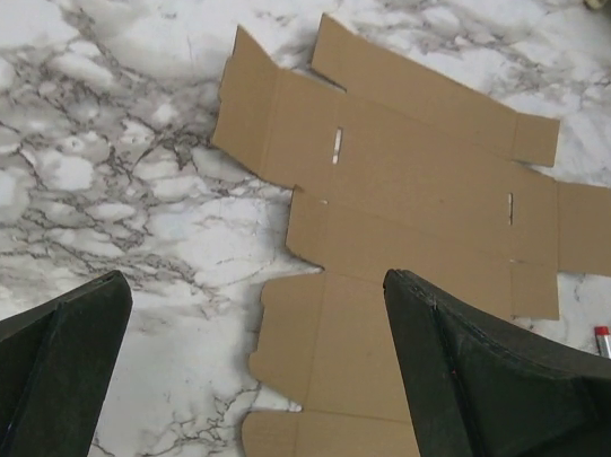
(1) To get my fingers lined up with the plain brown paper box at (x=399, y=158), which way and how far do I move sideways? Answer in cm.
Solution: right 10.4
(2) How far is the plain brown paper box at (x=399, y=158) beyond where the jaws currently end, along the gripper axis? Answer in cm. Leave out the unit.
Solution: 18.3
